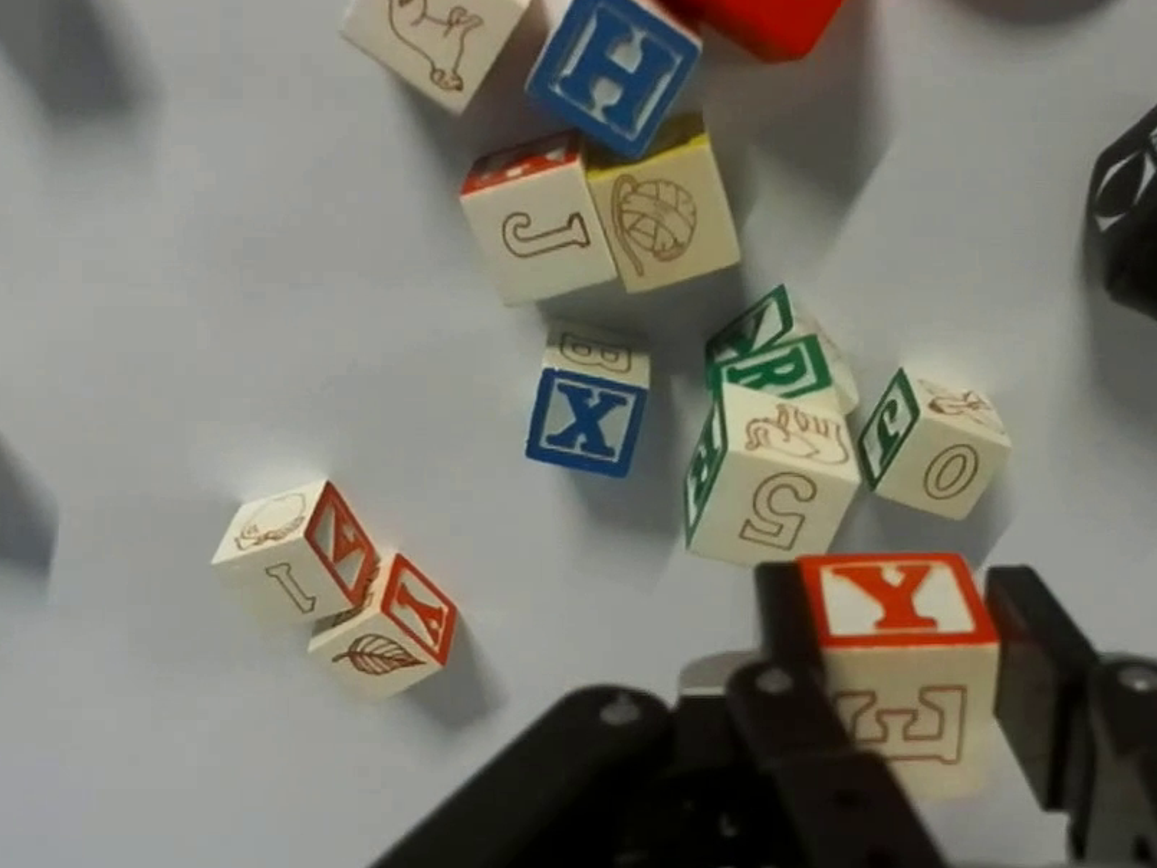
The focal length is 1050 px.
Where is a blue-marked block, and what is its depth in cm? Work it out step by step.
Pixel: (591, 410)
Edge pixels: (534, 411), (636, 433)
Apparent size = √((636 − 534)² + (433 − 411)²) = 104 px
Real size ≈ 2.8 cm
Depth = focal length × real size / apparent size = 1050 × 2.8 / 104 = 28.3 cm
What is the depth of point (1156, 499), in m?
0.340
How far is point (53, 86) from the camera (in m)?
0.257
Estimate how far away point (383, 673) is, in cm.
33.3
